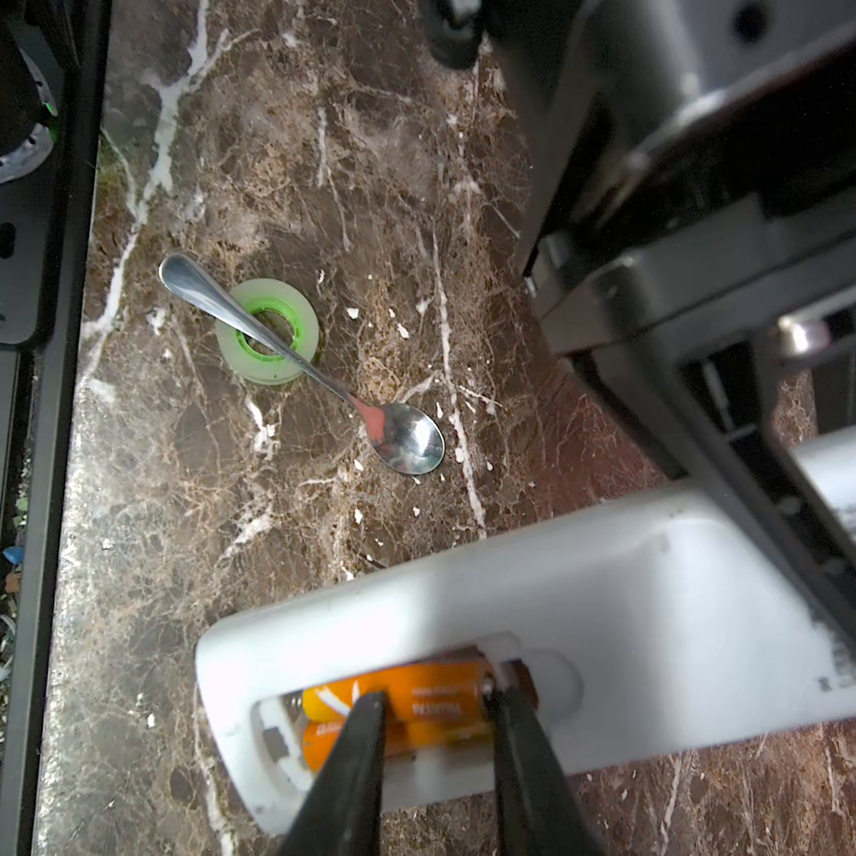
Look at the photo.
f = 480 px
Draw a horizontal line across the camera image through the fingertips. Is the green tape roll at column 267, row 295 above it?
yes

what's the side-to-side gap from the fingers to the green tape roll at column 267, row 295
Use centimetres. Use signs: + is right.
-8.5

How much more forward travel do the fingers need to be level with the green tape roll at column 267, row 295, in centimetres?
19.6

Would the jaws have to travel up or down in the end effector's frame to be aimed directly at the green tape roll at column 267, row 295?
up

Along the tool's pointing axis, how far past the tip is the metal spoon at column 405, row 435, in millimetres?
170

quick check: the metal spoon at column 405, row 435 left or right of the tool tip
left

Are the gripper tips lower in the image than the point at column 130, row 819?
no

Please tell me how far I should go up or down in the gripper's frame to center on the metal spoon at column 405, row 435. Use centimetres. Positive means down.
2.5

